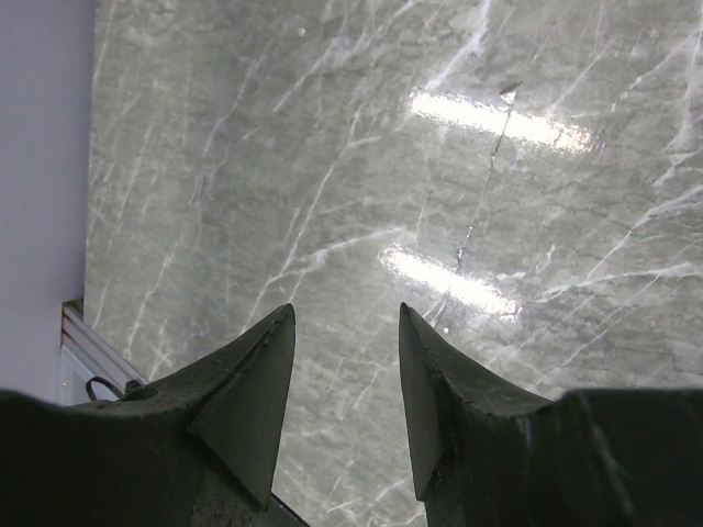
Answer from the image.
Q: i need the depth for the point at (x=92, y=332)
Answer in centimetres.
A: 62.1 centimetres
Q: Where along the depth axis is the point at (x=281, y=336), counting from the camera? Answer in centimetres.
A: 12.6 centimetres
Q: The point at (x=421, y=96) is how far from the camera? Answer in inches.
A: 11.5 inches
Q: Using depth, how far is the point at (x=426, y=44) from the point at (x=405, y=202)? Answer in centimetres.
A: 10.6 centimetres
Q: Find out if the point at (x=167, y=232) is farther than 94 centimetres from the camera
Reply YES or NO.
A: NO
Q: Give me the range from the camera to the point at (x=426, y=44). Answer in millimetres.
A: 286 millimetres
